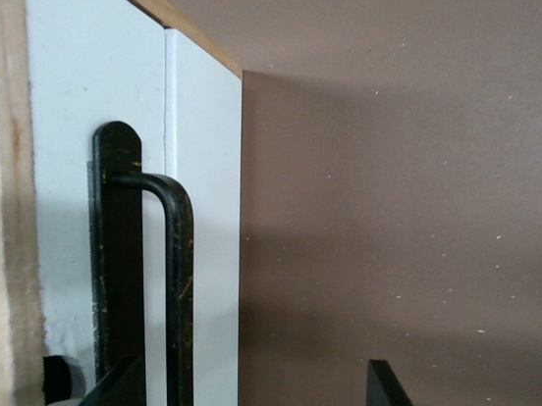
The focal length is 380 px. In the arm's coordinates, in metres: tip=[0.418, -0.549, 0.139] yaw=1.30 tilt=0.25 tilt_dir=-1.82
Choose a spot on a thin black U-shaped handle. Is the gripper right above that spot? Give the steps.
Thin black U-shaped handle: at (116, 174)
Going straight down, the gripper lands at: (313, 295)
Offset right in the image: about -0.051 m
Offset up in the image: about 0.090 m
Image right, in the arm's axes = (cos(yaw), sin(yaw)) = (cos(1.30), sin(1.30)) = (0.267, 0.964)
Image up, in the arm's axes = (-sin(yaw), cos(yaw)) = (-0.964, 0.267)
Move = offset right * image right + offset up * image up = -0.051 * (0.267, 0.964) + 0.090 * (-0.964, 0.267) = (-0.100, -0.025) m
Target = tip + move = (0.418, -0.549) + (-0.100, -0.025) = (0.318, -0.574) m
Length of the move = sqrt((-0.100)^2 + (-0.025)^2) = 0.103 m
Lined up (within 0.02 m)? 0.103 >= 0.02, so no
